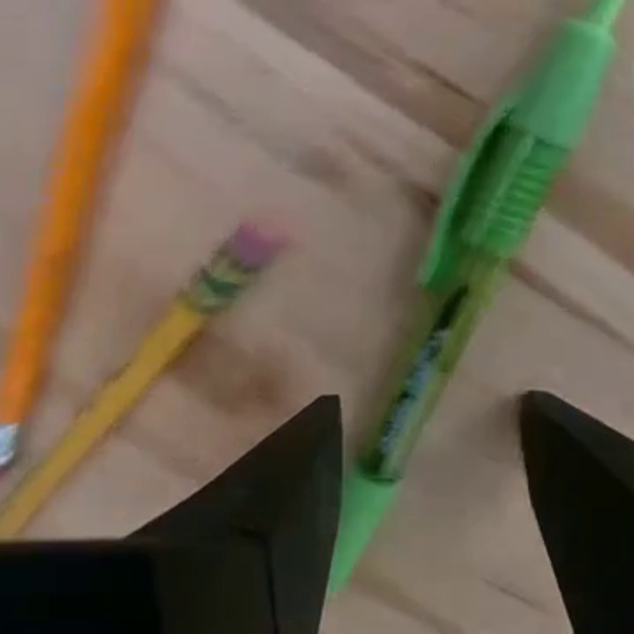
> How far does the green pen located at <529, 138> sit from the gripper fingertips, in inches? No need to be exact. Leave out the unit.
2
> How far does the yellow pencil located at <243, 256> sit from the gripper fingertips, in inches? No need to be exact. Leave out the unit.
2
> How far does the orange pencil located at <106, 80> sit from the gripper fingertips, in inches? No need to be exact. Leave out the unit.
3
